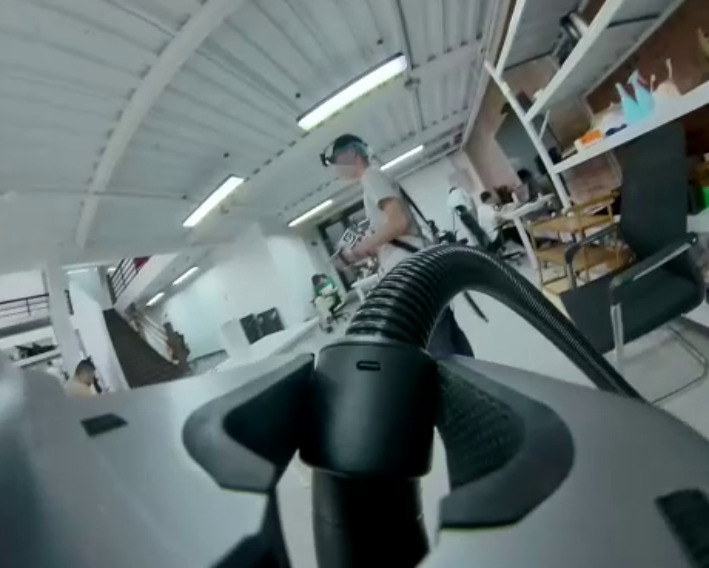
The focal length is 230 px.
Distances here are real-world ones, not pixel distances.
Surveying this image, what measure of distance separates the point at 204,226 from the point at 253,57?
358.6 centimetres

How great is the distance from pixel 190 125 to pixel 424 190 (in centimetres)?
457.4

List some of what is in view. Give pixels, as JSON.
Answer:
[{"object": "black cuff", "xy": [370, 408]}]

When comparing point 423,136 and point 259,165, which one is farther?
point 423,136

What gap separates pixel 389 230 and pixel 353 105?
2562mm

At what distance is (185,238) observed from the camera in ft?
13.71

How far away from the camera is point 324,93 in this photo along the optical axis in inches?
83.19

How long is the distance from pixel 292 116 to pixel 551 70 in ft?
9.19

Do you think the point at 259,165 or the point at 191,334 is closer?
the point at 259,165

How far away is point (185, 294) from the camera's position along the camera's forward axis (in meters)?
5.81

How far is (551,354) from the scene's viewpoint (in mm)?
1198

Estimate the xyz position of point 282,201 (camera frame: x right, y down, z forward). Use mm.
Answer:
(-1611, -1783, 4838)

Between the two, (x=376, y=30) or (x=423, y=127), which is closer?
(x=376, y=30)

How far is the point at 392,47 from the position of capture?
65.35 inches

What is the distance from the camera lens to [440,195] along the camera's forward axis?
4793 millimetres

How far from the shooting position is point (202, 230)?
4298 millimetres

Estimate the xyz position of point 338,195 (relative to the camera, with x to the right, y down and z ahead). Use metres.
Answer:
(-0.394, -2.040, 5.126)

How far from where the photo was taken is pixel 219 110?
175.5cm
